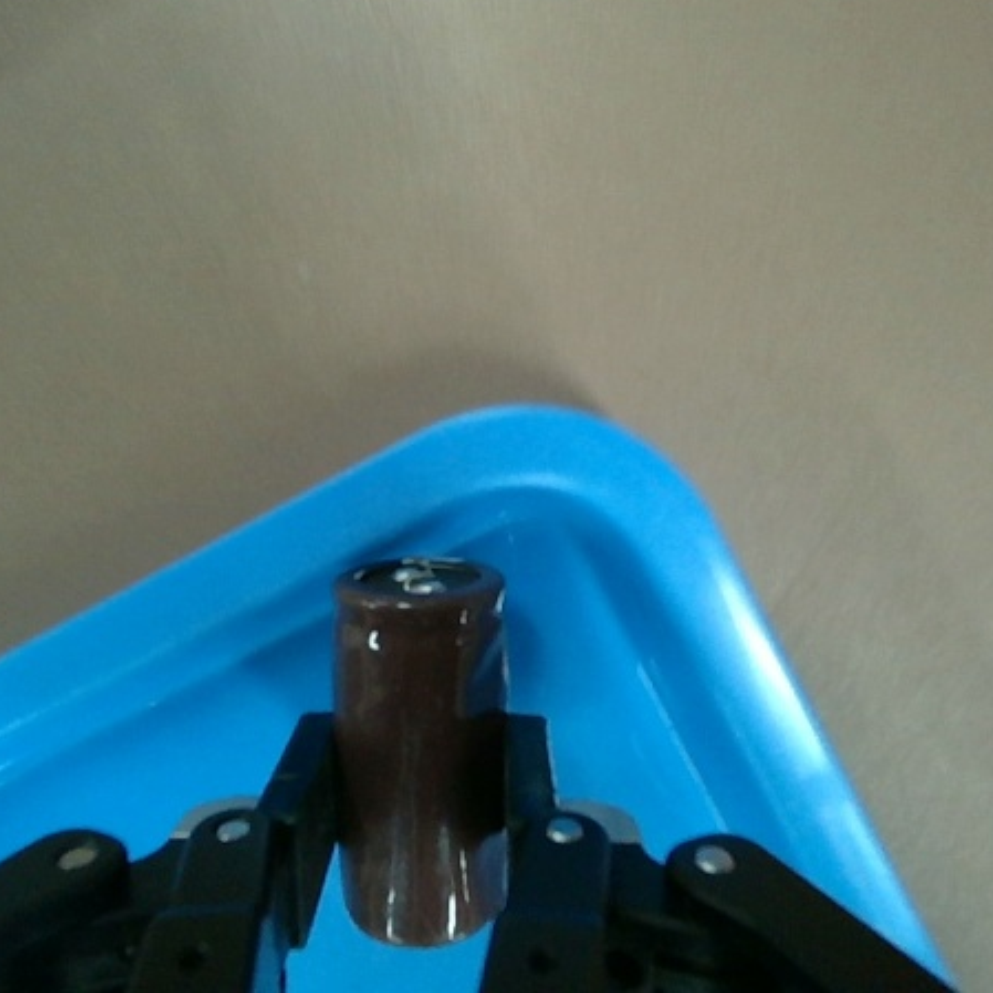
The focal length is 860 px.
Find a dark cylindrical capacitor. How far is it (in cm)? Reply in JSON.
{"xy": [419, 655], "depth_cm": 13.8}
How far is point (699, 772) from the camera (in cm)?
17.7
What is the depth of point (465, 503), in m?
0.157
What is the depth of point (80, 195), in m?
0.176
